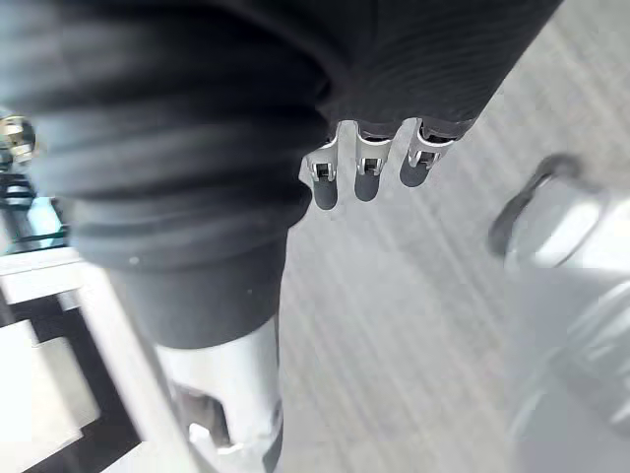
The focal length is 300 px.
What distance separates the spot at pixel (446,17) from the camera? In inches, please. 2.6in.
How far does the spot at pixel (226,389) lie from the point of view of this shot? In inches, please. 2.8in.
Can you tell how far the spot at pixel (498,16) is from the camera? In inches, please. 2.6in.
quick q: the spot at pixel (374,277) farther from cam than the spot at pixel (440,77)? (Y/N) Y.
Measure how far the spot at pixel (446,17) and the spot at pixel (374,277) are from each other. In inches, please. 24.4in.
